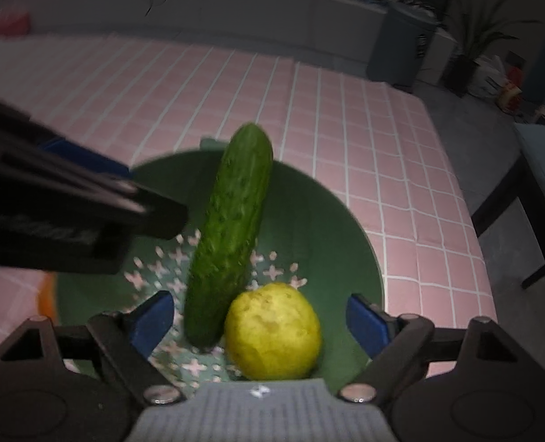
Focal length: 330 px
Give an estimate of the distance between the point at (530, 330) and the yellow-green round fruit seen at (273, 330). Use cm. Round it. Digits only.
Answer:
101
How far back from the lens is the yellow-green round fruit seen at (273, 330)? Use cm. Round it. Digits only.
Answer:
19
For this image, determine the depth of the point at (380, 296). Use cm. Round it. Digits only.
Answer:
19
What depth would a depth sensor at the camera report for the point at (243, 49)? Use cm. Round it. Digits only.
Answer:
146
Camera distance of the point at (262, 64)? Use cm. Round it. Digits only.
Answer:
51
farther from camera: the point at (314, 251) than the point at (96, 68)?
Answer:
no
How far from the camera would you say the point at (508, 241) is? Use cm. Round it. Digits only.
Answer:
97
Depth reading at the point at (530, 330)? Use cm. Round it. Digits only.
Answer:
75
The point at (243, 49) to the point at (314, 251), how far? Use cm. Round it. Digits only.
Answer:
149
